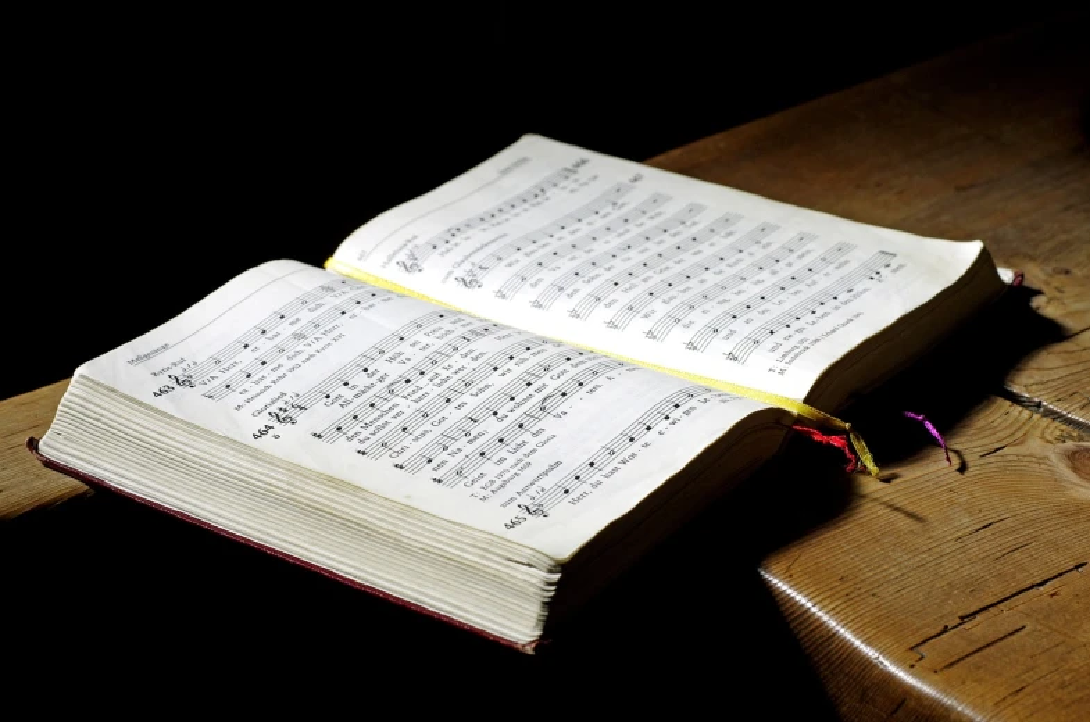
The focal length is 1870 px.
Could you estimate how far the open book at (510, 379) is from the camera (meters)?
0.484 meters.

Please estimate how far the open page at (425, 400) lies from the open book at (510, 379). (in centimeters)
2.3 centimeters.

